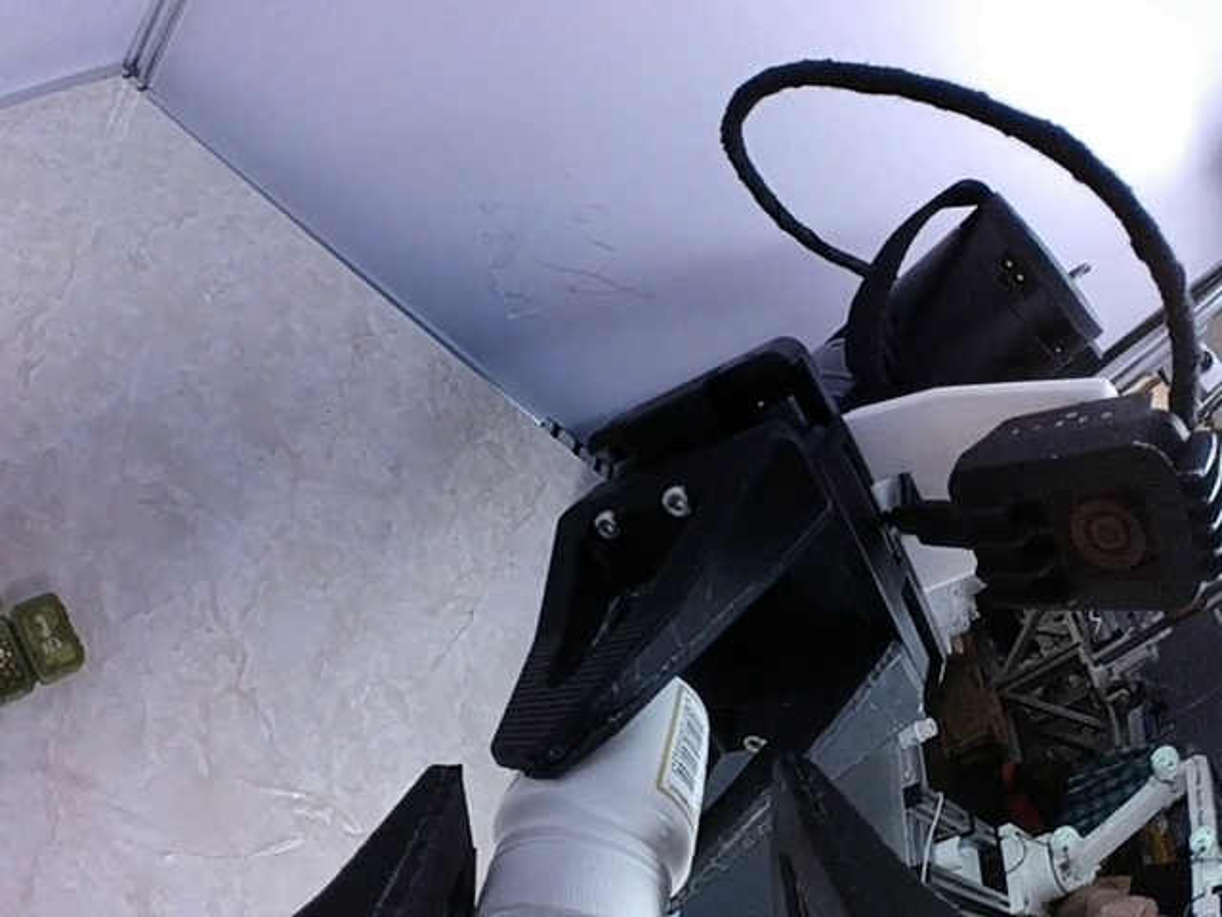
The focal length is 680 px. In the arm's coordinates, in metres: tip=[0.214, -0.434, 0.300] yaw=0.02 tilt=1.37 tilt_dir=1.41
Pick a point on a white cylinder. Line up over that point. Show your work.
White cylinder: pixel (596, 841)
Spot straight below the gripper: (621, 794)
Offset right in the image: about -0.006 m
Offset up in the image: about -0.009 m
Image right, in the arm's axes = (cos(yaw), sin(yaw)) = (cos(0.02), sin(0.02)) = (1.000, 0.020)
Image up, in the arm's axes = (-sin(yaw), cos(yaw)) = (-0.020, 1.000)
Move = offset right * image right + offset up * image up = -0.006 * (1.000, 0.020) + (-0.009) * (-0.020, 1.000) = (-0.006, -0.009) m
New position = tip + move = (0.214, -0.434) + (-0.006, -0.009) = (0.208, -0.443) m
Length of the move = sqrt((-0.006)^2 + (-0.009)^2) = 0.011 m
Lined up before the move (within 0.02 m)? 0.011 < 0.02, so yes
